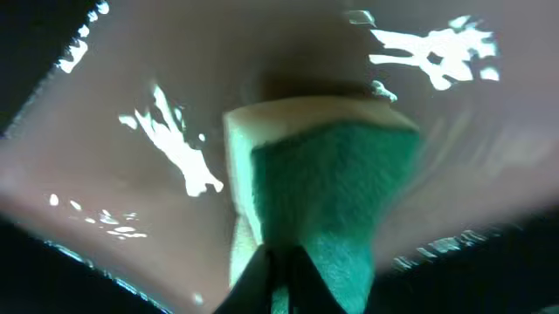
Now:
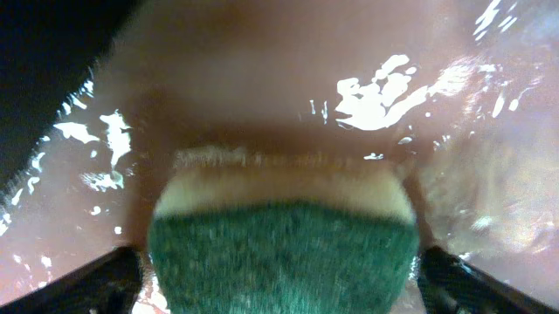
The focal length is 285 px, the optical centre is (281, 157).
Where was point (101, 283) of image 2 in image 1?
on the gripper
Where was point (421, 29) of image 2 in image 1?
out of view
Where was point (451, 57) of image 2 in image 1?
out of view
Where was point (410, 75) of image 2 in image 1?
out of view
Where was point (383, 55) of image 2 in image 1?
out of view
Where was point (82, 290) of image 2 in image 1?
on the gripper
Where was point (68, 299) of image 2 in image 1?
on the gripper
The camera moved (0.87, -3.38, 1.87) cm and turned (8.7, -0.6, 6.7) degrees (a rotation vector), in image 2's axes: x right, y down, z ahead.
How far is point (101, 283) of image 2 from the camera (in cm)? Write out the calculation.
Match in image 1: it moves with the camera, so can't triangulate
Depth by eye ≈ 7.3 cm
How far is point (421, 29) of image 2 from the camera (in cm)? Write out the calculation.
Match in image 1: out of view, so can't triangulate
Depth by eye ≈ 6.5 cm
